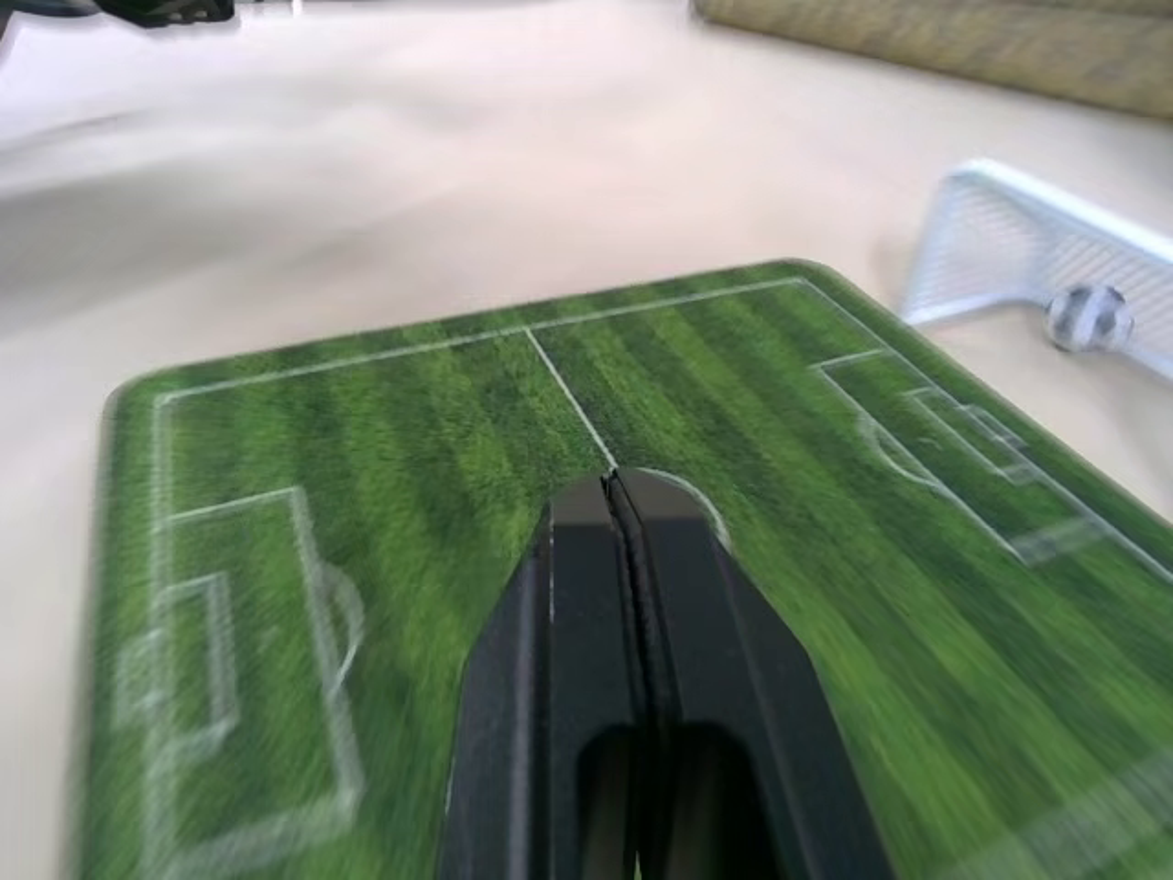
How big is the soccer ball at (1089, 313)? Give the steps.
Actual size ≈ 2.1 cm
Edge pixels: (1089, 285), (1089, 351)
Apparent size = 351 - 285 = 66 px
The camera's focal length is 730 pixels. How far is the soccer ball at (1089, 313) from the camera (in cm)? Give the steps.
Depth = focal length * actual size / apparent size = 730 * 2.1 / 66 = 23.2 cm
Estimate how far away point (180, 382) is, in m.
0.177
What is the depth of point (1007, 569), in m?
0.143
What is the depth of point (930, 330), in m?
0.222
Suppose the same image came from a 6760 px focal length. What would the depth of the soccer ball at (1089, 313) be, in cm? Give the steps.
Depth = focal length * actual size / apparent size = 6760 * 2.1 / 66 = 215.1 cm
